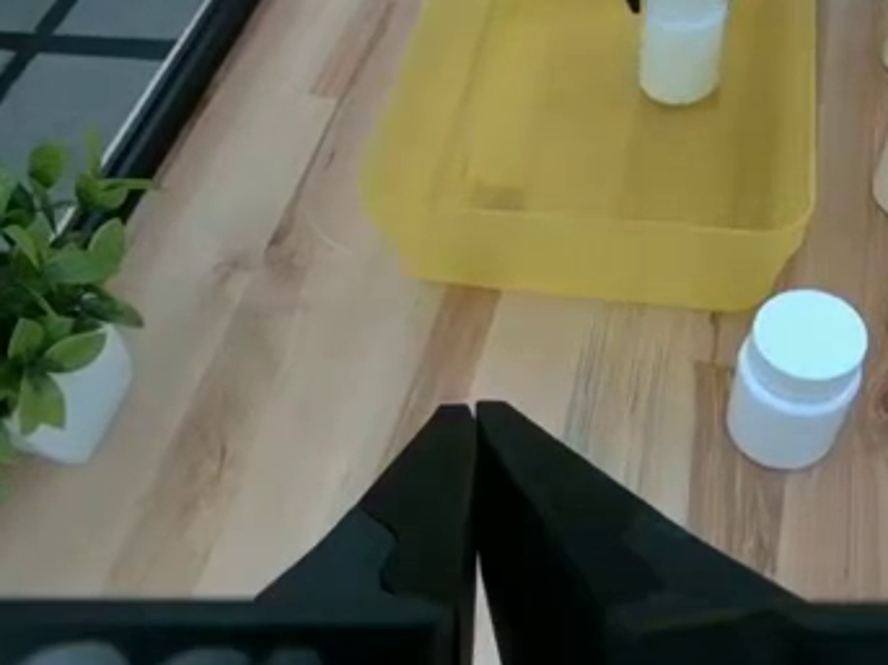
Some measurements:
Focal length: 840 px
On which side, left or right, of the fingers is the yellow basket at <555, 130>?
right
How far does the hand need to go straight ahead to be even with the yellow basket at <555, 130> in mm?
358
